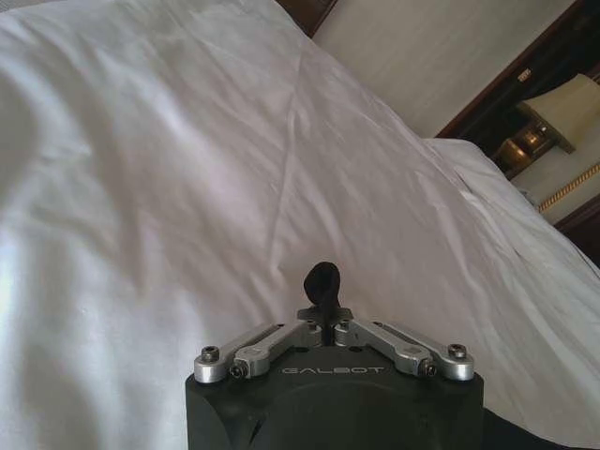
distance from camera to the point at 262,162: 39 cm
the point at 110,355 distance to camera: 18 cm
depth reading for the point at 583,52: 296 cm
